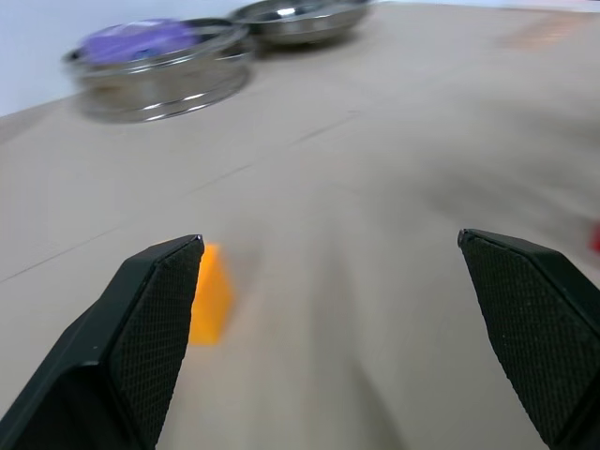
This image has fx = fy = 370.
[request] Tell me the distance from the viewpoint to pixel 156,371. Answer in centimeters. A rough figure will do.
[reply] Estimated at 7 centimeters.
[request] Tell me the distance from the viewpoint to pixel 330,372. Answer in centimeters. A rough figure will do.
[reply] Estimated at 15 centimeters.
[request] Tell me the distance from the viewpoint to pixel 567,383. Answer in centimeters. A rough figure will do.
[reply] Estimated at 6 centimeters.
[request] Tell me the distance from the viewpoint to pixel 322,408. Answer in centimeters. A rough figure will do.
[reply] Estimated at 14 centimeters.
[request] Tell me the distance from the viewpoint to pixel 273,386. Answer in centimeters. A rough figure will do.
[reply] Estimated at 15 centimeters.
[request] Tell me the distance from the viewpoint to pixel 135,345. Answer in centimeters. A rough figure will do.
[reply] Estimated at 6 centimeters.
